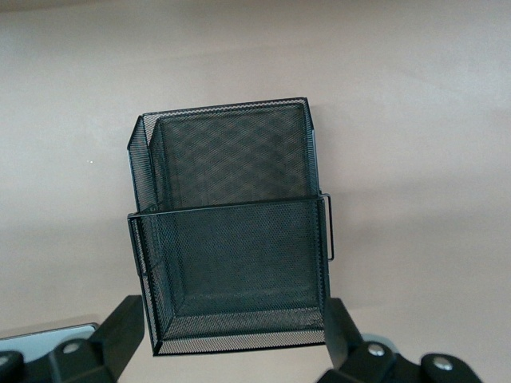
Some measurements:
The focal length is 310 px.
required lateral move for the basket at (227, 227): Left.
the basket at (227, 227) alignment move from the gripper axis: Left 0.037 m; down 0.045 m.
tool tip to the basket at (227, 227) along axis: 0.376 m.
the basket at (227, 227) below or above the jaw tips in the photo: Above.
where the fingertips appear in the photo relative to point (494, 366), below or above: Above.
